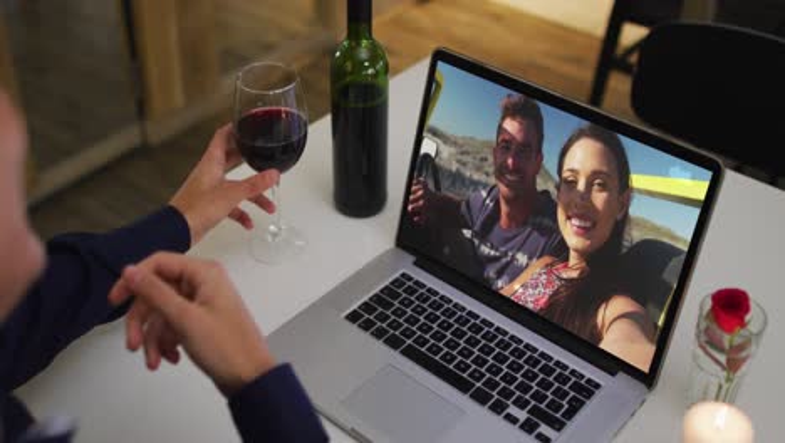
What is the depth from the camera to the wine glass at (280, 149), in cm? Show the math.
Edges: (271, 61), (271, 263)
Real size across the line of sight ≈ 25.4 cm
Size in pixels = 263 - 61 = 202 px
Focal length ≈ 880 px
Depth = focal length * real size / size in pixels = 880 * 25.4 / 202 = 110.7 cm
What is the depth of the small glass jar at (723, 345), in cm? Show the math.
Edges: (737, 287), (720, 401)
Real size across the line of sight ≈ 12.2 cm
Size in pixels = sqrt((737 - 720)^2 + (401 - 287)^2) = 115 px
Depth = focal length * real size / size in pixels = 880 * 12.2 / 115 = 93.4 cm
